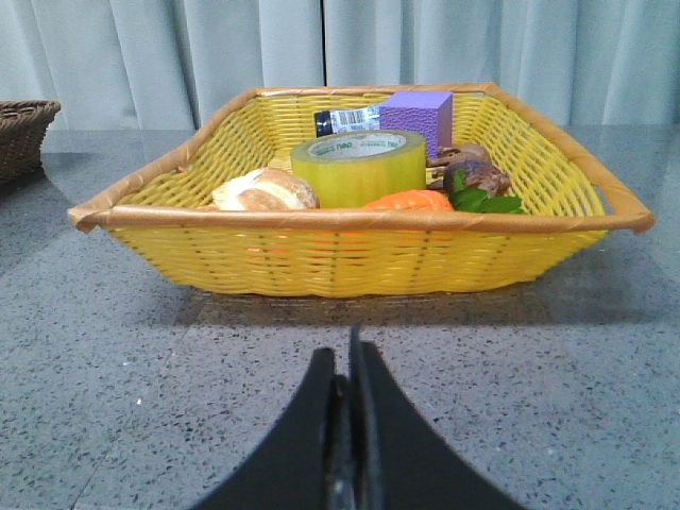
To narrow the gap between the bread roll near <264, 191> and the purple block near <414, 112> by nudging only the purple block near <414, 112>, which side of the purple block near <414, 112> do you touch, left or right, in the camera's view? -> Right
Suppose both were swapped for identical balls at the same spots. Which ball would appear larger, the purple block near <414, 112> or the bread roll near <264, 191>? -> The bread roll
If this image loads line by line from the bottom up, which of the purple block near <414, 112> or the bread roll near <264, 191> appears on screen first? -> The bread roll
